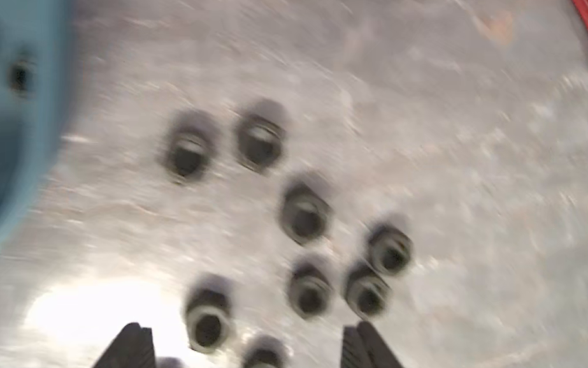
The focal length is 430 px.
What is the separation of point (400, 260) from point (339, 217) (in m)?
0.037

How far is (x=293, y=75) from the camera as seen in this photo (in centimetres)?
21.4

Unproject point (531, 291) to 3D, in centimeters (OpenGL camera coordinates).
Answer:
(13.1, -5.3, -27.3)

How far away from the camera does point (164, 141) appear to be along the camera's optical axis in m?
0.206

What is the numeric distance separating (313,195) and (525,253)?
13.0cm

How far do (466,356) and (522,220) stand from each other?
0.253ft

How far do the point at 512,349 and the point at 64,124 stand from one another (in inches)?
10.61

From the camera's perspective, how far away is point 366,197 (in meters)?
0.237

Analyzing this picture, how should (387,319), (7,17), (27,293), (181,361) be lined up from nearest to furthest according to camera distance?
(7,17) → (27,293) → (181,361) → (387,319)

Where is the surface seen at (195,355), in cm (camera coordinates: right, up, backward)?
(-5.3, -8.0, -23.3)

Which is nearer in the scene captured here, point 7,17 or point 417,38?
point 7,17

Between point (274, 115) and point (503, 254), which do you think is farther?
point (503, 254)

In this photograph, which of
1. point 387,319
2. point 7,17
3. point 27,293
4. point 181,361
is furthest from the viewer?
point 387,319

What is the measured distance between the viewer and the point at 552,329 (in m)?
0.281

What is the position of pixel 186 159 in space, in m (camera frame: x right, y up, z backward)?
(-0.053, 0.012, -0.205)

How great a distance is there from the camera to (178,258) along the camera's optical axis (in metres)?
0.220

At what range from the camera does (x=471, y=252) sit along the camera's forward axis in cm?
25.8

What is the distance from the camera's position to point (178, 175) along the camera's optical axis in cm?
19.8

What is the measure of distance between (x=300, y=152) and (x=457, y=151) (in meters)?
0.087

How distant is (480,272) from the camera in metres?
0.262

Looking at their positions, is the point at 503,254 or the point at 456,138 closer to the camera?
the point at 456,138

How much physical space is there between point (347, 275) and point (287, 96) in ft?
0.312

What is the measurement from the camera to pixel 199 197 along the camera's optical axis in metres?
0.216
